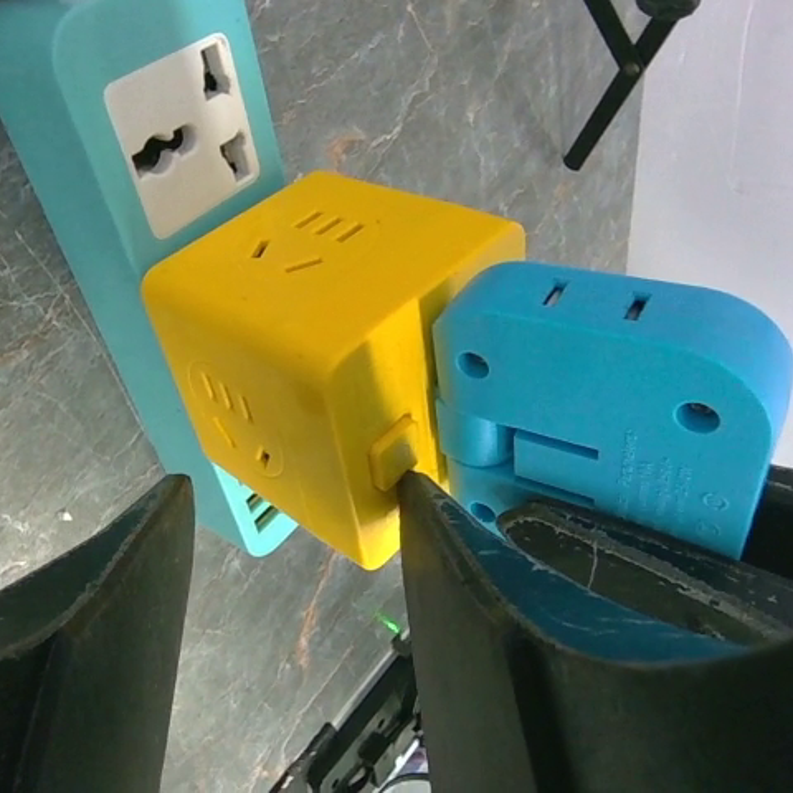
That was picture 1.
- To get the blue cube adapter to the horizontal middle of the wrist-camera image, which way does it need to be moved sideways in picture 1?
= left
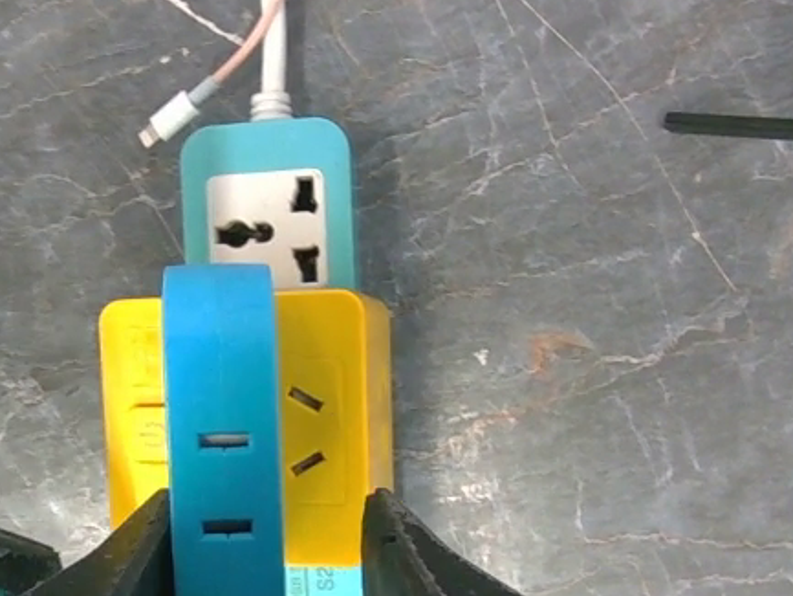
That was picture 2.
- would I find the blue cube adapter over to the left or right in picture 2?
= left
